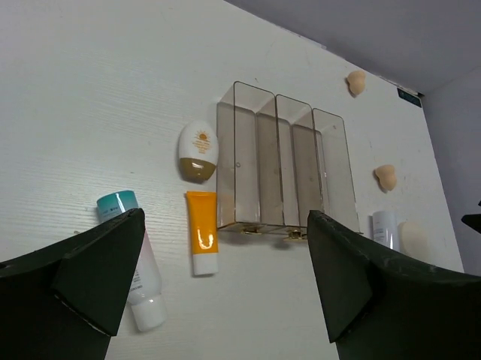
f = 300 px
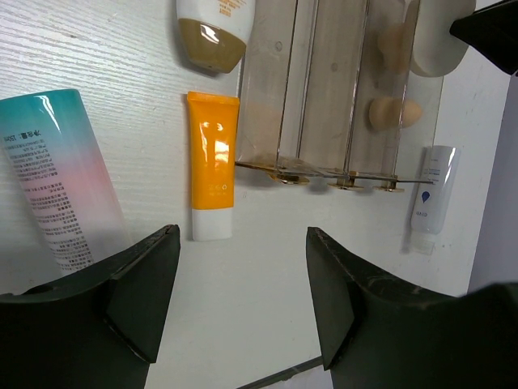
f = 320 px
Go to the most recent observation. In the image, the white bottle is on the right.
